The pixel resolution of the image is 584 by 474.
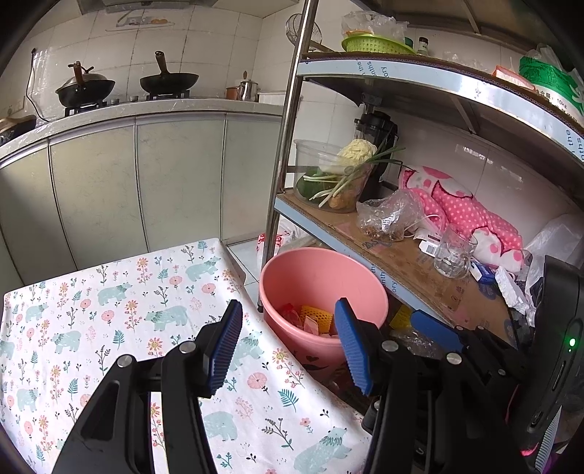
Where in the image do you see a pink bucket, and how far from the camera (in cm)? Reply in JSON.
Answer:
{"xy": [292, 277], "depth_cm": 46.5}

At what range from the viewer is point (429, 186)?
1.822 feet

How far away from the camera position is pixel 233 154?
3.136 ft

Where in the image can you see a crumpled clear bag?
(391, 215)

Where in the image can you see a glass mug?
[453,255]

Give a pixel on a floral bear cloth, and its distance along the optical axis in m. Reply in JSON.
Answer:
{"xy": [120, 310], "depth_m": 0.259}

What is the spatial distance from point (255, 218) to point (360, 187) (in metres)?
0.787

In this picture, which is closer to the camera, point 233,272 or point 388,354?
point 388,354

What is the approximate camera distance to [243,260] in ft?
3.861

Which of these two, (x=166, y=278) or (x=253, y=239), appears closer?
(x=166, y=278)

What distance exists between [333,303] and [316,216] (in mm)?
212

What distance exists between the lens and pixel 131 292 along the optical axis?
0.954 feet

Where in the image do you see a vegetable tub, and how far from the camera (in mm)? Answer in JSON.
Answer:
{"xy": [329, 175], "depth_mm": 526}

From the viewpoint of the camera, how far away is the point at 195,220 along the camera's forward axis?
1.015 meters

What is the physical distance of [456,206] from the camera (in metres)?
0.479

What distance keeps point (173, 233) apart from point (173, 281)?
744 millimetres

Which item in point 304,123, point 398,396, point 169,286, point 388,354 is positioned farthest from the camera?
point 304,123

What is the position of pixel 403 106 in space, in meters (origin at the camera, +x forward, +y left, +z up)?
(0.598, -0.395, 0.495)

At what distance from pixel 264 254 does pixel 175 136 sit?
0.605 meters

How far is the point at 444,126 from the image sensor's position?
511 mm

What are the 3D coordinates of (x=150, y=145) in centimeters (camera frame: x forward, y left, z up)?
(69.7, 55.0, 40.7)

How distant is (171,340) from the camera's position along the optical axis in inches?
9.73
